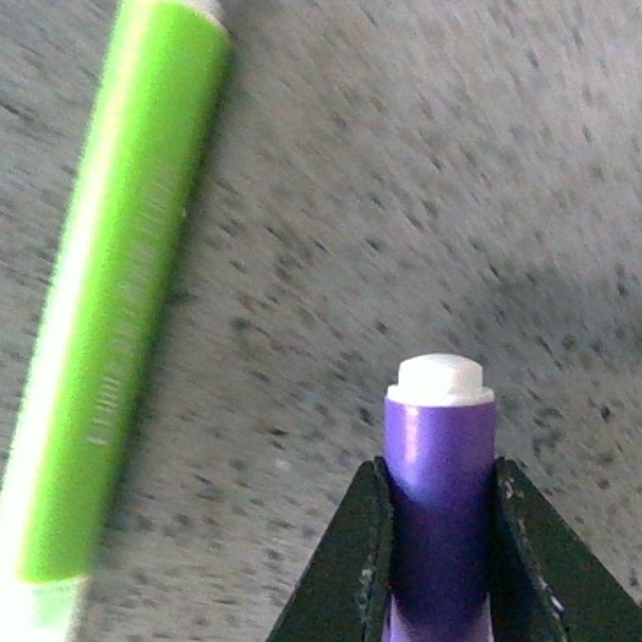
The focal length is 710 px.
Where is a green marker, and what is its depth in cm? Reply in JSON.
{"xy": [170, 44], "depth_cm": 11.2}
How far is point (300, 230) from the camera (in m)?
0.122
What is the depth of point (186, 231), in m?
0.123
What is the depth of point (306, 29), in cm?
12.3
